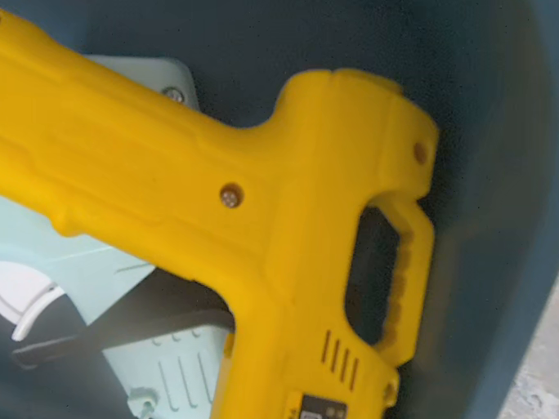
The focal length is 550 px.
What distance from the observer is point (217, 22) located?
14.4cm

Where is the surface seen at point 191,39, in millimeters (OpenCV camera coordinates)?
(-24, -42, 146)

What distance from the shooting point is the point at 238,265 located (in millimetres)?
99

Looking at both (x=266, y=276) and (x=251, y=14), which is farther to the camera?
(x=251, y=14)

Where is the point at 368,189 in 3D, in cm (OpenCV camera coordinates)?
(1.6, -0.3, 10.5)

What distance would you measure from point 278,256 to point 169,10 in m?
0.08

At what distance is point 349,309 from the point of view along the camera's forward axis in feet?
0.38

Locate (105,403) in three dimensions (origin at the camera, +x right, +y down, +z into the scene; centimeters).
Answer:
(-5.6, 5.8, 17.2)

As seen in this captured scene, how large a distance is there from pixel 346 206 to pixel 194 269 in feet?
0.10

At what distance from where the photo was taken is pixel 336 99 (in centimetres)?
10.4

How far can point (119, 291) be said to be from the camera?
0.12m

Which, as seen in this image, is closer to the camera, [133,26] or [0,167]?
[0,167]

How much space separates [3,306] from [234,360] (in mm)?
84

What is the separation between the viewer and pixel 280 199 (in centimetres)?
10.1

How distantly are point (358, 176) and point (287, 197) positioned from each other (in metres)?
0.01

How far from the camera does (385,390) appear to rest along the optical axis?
0.11 metres

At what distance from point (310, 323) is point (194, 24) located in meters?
0.08

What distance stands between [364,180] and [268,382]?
0.04 metres

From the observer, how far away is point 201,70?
147mm

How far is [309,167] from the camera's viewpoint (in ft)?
0.33
